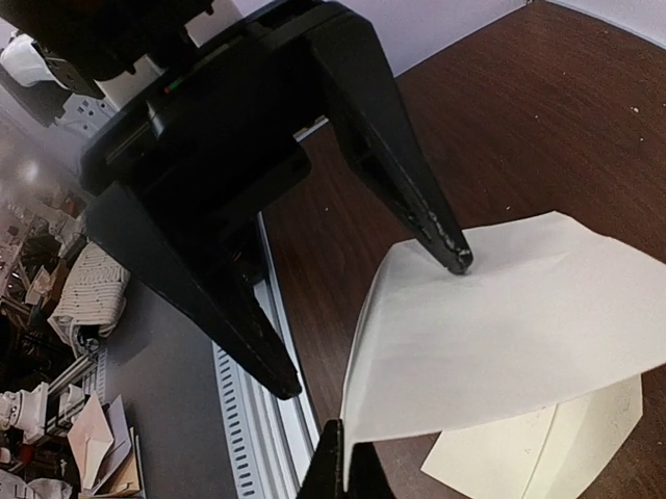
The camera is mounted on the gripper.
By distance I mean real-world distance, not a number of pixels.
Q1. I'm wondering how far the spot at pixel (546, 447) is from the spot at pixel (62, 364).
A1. Just about 315.5 centimetres.

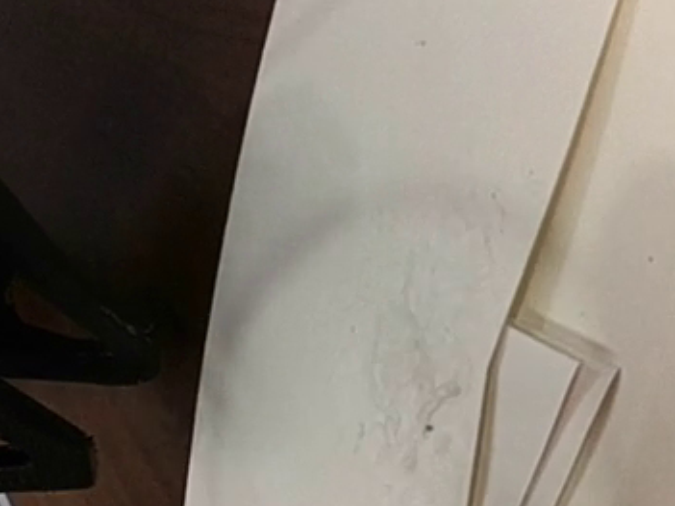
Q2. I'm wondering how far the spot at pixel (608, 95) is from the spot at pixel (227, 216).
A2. Just about 10.0 centimetres.

